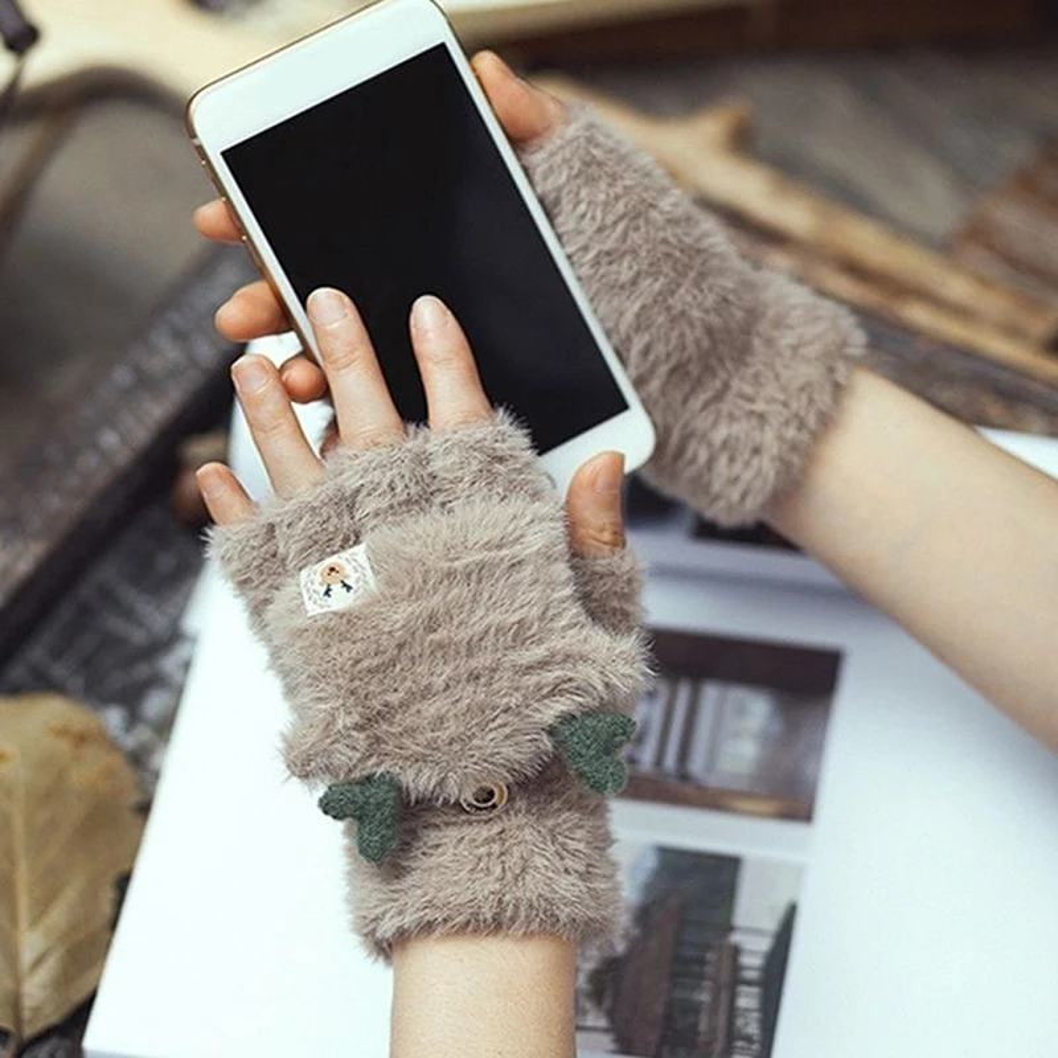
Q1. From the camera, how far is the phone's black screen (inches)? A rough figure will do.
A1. 29 inches

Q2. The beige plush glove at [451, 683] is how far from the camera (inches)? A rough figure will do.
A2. 26 inches

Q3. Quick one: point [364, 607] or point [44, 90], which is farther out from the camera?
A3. point [44, 90]

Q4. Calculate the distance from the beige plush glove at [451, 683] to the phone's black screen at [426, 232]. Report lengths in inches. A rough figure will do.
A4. 6 inches

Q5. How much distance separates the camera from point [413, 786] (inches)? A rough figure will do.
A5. 26 inches

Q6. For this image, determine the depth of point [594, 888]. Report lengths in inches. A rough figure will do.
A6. 27 inches

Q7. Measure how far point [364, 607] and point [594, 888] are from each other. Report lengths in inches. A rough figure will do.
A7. 4 inches

